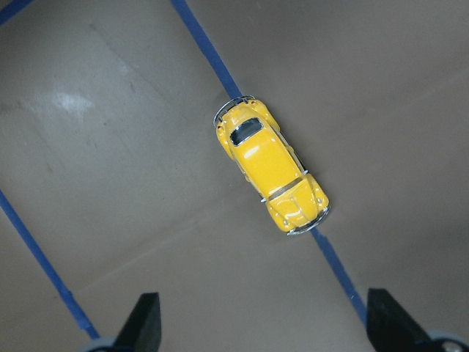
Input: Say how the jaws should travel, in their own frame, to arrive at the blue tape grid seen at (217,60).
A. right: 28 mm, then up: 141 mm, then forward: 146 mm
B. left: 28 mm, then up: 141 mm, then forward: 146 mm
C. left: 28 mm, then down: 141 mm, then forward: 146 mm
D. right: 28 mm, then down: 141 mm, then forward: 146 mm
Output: B.
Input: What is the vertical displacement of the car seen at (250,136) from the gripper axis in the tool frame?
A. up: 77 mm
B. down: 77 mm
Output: A.
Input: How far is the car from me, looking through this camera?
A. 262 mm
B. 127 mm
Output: A.
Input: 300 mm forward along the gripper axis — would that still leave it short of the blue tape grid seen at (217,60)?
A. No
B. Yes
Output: A.
